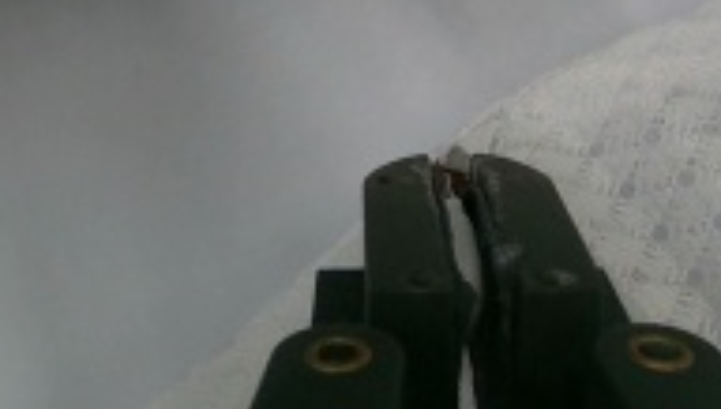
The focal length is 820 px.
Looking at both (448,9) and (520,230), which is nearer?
(520,230)

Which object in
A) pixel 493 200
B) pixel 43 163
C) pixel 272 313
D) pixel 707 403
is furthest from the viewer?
pixel 43 163

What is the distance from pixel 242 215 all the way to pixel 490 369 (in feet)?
0.24

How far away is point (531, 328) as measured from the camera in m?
0.07

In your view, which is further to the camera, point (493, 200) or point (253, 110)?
point (253, 110)

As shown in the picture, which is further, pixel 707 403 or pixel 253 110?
pixel 253 110

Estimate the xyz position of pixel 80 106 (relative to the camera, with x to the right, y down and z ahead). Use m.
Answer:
(-0.055, -0.019, 0.165)

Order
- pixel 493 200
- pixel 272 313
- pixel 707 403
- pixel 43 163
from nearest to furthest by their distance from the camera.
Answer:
pixel 707 403
pixel 493 200
pixel 272 313
pixel 43 163

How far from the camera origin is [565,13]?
0.14 meters

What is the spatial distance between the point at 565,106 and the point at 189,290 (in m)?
0.07

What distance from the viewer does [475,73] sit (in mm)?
144

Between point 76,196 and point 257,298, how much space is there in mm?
44

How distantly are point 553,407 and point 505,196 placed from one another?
2.4cm

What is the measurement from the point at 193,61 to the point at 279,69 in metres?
0.02

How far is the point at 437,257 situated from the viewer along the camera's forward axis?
0.08 m

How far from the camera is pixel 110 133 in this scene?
0.526ft

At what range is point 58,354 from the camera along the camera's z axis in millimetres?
145

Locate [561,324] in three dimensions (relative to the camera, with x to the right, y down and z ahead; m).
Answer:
(0.019, 0.011, 0.074)

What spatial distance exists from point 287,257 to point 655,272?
0.211 feet

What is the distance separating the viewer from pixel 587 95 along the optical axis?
0.369ft

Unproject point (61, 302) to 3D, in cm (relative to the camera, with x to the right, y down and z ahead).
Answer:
(-5.3, 1.7, 14.9)

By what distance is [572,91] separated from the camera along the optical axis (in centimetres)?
11.5

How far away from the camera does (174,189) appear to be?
5.99 inches
